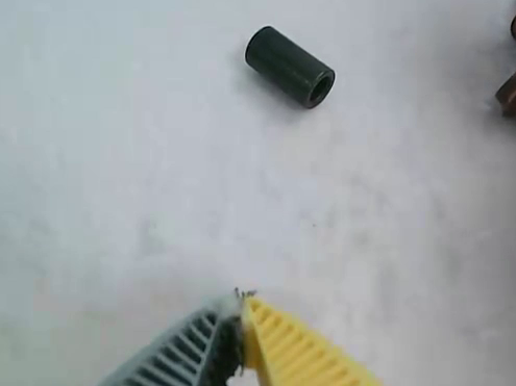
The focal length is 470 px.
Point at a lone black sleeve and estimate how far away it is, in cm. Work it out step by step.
Location: (290, 67)
Edges: (250, 39), (326, 95)
Apparent size = √((326 − 250)² + (95 − 39)²) = 94 px
Actual size ≈ 4.0 cm
Depth = focal length × actual size ÷ apparent size = 470 × 4.0 ÷ 94 = 20.0 cm
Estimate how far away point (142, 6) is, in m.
0.229
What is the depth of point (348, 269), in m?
0.172
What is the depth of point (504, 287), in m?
0.165
